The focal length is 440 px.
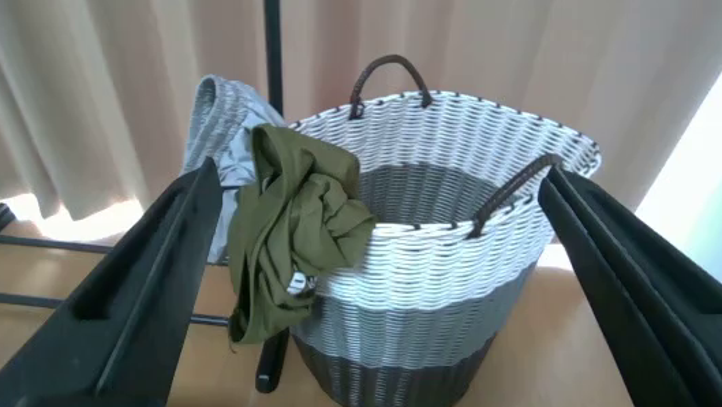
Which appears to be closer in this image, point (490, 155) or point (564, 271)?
point (490, 155)

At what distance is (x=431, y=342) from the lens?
0.563 meters

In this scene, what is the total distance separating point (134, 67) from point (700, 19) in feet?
3.229

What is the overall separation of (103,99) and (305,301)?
2.212 ft

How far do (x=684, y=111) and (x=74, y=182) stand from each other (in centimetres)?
126.0

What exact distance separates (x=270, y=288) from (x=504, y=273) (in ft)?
0.900

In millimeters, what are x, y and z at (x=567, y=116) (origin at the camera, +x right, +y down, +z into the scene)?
(404, -170, 870)

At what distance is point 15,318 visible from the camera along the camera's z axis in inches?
32.10

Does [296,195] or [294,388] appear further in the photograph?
[294,388]

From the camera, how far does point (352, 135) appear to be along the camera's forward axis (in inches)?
27.12

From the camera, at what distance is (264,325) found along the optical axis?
457 millimetres

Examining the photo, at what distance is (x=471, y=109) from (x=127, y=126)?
2.235ft

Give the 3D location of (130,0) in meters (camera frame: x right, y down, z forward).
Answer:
(-0.387, -0.340, 0.722)

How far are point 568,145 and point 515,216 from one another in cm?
28.4

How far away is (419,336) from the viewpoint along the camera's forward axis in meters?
0.551

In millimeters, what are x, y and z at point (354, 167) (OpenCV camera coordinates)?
(-7, -37, 459)

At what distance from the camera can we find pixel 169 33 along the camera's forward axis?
773 millimetres

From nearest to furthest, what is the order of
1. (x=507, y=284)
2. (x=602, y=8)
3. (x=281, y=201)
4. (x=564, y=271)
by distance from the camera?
(x=281, y=201)
(x=507, y=284)
(x=602, y=8)
(x=564, y=271)

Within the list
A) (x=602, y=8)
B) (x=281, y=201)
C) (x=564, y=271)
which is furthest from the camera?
(x=564, y=271)

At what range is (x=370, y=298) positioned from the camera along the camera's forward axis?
0.503 meters

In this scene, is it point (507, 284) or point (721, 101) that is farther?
point (721, 101)

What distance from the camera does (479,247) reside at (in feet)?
1.524

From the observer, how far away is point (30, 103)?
84.4 centimetres
